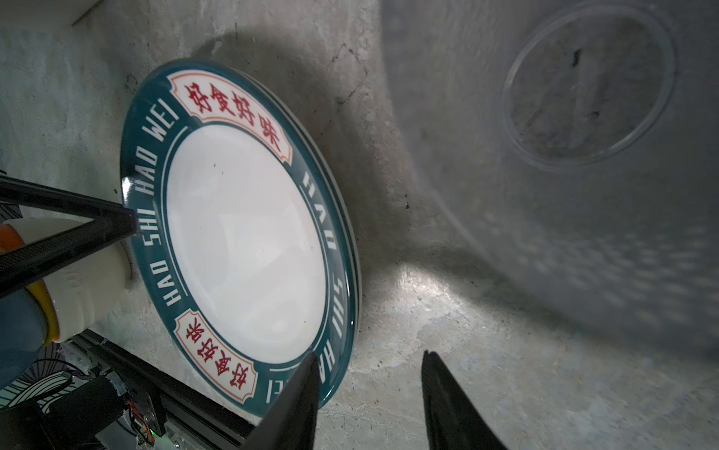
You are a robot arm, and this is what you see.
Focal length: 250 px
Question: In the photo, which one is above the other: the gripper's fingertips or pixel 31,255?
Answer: pixel 31,255

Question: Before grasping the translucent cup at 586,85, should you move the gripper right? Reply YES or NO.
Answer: YES

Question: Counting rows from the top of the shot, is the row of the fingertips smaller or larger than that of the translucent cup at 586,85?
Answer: larger

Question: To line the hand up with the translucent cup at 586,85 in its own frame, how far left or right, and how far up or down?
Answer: right 2.8in, then up 3.5in

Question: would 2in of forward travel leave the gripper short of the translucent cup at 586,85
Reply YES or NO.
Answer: NO

